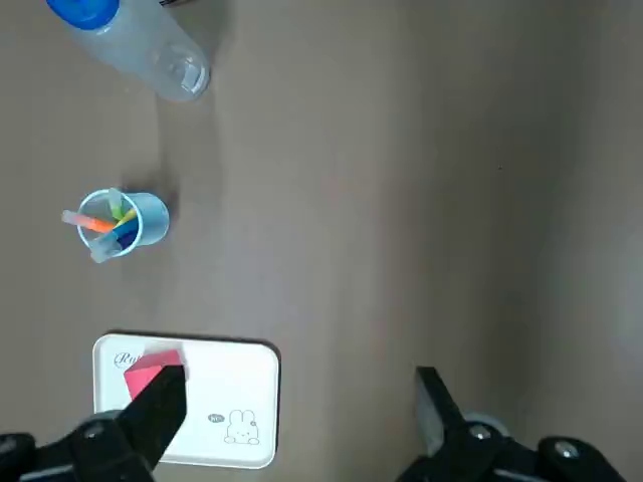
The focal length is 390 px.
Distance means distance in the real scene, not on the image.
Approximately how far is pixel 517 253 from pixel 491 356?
17.3cm

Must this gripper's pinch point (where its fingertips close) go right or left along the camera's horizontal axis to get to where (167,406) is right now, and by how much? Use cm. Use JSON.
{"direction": "left", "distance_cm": 4.2}

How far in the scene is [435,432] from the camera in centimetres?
11.1

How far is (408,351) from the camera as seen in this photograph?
24.98 inches

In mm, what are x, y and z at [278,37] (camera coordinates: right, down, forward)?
(-66, -312, 579)

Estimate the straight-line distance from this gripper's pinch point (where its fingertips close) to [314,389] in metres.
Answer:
0.525

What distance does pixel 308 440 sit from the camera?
658 millimetres

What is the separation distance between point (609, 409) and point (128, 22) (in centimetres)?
86.0

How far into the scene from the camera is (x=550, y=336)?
2.051ft

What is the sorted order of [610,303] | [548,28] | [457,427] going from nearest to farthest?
[457,427] → [548,28] → [610,303]

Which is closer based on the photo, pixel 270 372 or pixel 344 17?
pixel 344 17

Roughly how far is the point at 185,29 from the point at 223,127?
0.153 metres

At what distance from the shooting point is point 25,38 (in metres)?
0.587

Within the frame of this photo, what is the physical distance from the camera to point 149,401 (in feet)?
0.371

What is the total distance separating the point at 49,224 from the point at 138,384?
0.965 feet

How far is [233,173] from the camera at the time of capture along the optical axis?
0.606 metres

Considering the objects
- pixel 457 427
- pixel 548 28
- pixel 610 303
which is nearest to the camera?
pixel 457 427

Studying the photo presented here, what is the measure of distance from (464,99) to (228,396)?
604 millimetres

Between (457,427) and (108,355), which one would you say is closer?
(457,427)

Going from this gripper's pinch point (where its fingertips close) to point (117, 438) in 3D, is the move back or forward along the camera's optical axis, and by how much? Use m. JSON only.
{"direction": "back", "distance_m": 0.062}

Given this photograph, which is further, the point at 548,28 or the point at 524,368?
the point at 524,368

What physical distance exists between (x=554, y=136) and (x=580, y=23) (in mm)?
162

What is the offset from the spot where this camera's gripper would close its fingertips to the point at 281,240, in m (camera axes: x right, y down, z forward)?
(-0.057, -0.060, 0.461)

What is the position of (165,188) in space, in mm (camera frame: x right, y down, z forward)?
(-248, -92, 611)

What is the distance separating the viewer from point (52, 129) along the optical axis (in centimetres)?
60.3

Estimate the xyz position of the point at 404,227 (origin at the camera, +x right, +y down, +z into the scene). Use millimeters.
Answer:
(127, -30, 610)

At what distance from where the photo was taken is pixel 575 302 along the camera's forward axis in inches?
24.29
